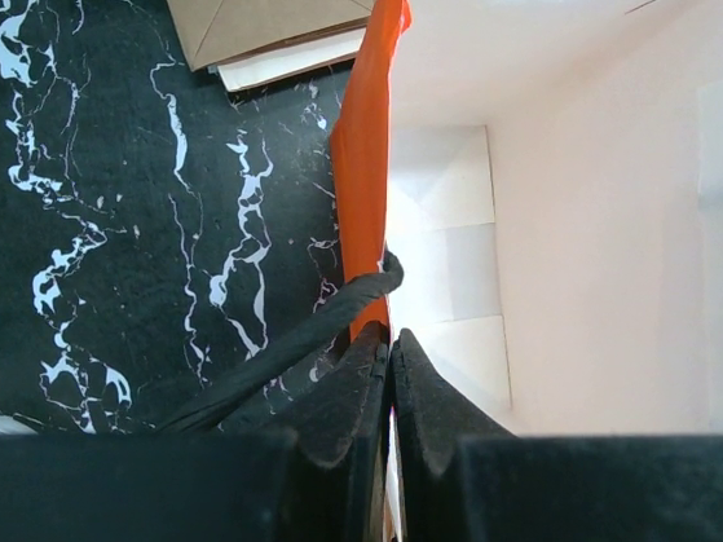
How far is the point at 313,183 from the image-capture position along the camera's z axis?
380mm

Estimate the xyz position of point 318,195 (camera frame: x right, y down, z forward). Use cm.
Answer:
(-2.8, -5.1, 38.0)

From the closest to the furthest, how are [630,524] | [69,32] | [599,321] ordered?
[630,524] < [599,321] < [69,32]

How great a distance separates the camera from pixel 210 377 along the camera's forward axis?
38.1 cm

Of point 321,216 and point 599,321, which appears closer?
point 599,321

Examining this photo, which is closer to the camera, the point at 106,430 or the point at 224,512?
the point at 224,512

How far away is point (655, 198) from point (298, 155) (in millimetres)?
232

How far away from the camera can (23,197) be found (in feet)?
1.187

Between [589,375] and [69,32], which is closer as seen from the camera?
[589,375]

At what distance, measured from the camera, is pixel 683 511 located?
30 mm

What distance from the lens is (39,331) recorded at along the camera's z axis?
0.368 meters

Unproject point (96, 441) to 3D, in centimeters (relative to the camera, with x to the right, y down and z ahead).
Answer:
(-1.6, 1.0, 3.4)

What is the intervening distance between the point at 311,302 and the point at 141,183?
0.133 meters

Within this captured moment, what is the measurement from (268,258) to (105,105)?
14.0 centimetres

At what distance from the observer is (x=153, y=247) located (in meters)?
0.372

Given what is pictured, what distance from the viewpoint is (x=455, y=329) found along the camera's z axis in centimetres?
38.4

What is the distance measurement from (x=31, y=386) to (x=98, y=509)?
39.5 cm

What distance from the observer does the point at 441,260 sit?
1.245 ft

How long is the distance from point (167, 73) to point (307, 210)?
12.4 centimetres

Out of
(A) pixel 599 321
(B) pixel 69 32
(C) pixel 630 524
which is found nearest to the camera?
(C) pixel 630 524

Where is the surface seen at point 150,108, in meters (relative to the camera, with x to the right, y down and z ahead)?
(-0.134, -0.104, 0.366)

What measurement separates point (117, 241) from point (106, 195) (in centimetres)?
2.9

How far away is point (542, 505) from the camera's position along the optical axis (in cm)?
3.0
